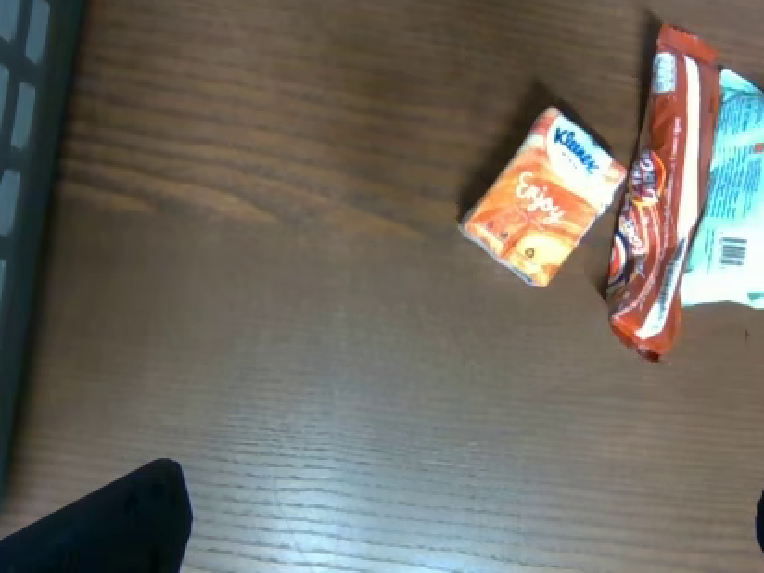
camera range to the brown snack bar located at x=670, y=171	29.7 cm
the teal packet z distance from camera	29.4 cm
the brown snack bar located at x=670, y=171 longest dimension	16.2 cm
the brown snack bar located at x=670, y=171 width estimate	3.8 cm
